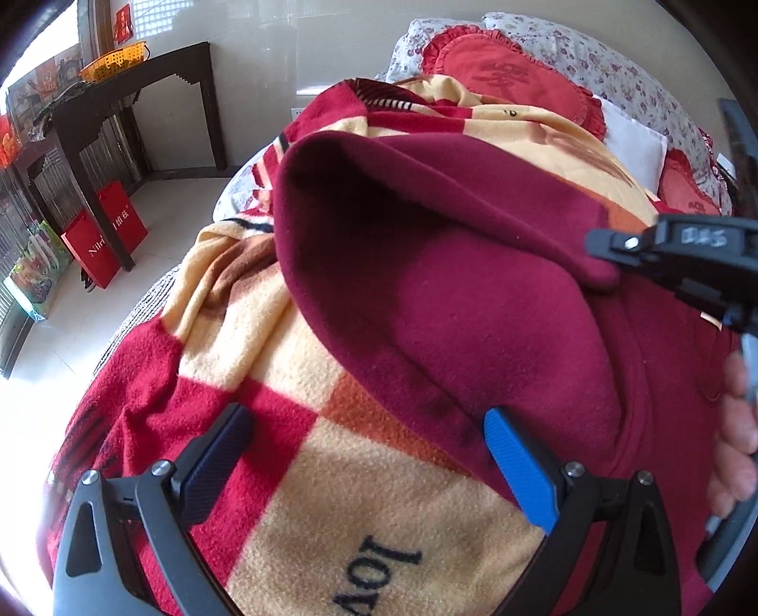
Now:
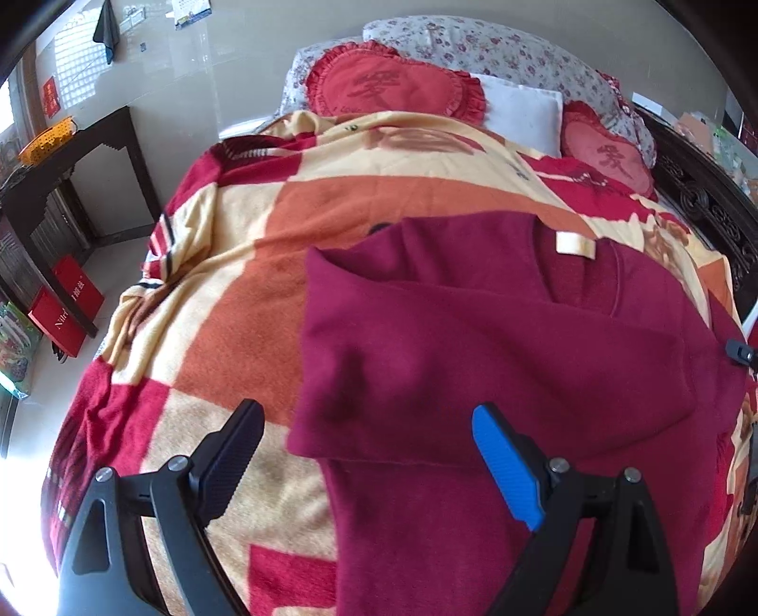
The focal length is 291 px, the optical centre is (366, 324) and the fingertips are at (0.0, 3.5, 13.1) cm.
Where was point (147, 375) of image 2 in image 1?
[257, 377]
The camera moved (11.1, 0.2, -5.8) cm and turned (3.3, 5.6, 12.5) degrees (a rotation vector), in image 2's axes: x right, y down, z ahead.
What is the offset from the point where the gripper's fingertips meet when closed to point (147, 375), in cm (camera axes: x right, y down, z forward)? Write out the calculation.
In image 1: (257, 377)
Lens distortion: too large to triangulate
Estimated depth: about 16.8 cm
Right of the camera: about -16.2 cm
Down from the camera: about 3.7 cm
Offset = (right, down, depth) - fingertips = (-16.2, 3.7, 16.8) - (0.0, 3.5, 13.1) = (-16.2, 0.2, 3.7) cm
Would the fingertips close on that exact spot? no
